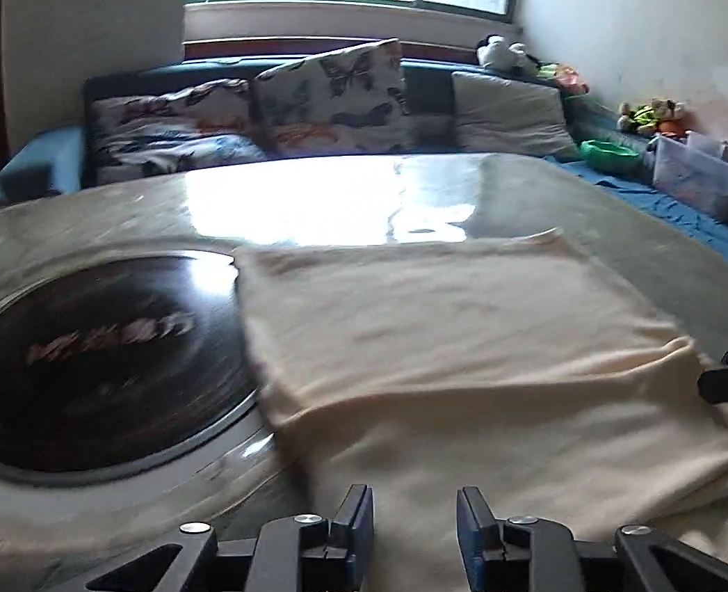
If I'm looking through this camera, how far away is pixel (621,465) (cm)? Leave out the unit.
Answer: 19.6
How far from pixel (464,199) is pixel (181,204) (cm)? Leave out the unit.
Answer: 28.6
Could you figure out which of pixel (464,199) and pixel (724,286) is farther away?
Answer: pixel (464,199)
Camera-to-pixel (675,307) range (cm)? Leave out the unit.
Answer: 35.9
